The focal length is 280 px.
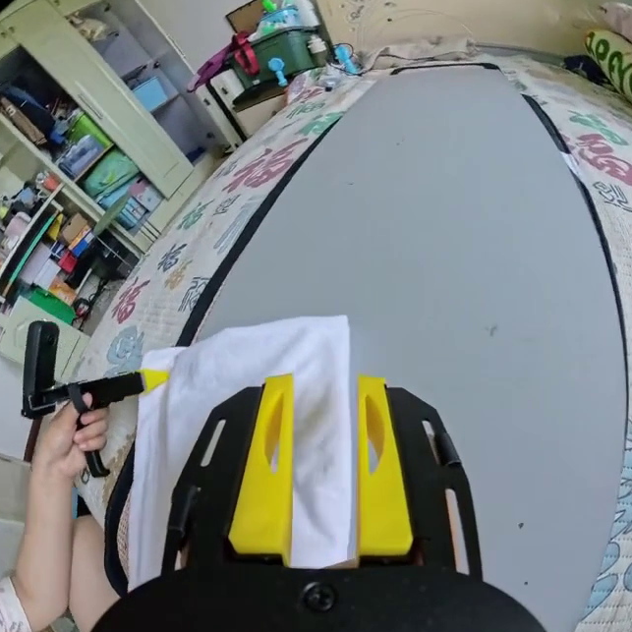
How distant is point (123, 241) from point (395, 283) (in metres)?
3.432

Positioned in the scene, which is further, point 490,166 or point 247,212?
point 247,212

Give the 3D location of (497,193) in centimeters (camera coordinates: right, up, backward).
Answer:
(33.6, 25.2, -44.8)

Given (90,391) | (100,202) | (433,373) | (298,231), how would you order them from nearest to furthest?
(433,373) < (90,391) < (298,231) < (100,202)

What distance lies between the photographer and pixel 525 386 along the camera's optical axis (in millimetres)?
243

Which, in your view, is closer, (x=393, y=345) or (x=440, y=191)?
(x=393, y=345)

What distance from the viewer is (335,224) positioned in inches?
21.64

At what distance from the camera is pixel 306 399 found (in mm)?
327

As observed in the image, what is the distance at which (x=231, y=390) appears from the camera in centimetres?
37.8

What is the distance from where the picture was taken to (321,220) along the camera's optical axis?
57.6cm

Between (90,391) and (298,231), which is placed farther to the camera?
(298,231)

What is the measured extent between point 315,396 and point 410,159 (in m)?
0.604

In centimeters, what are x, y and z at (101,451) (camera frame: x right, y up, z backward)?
(-53.8, -29.9, -50.5)

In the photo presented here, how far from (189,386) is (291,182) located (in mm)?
623

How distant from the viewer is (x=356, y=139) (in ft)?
2.621

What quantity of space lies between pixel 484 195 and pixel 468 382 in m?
0.386

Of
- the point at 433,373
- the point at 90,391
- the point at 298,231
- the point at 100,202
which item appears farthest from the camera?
the point at 100,202

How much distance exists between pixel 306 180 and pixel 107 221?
2.498 m

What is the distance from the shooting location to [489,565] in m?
0.153

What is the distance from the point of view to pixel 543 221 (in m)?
0.376

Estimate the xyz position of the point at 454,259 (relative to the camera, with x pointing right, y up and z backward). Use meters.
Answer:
(0.205, 0.092, -0.392)

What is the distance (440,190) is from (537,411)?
0.444m

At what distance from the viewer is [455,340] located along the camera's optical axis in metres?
0.314
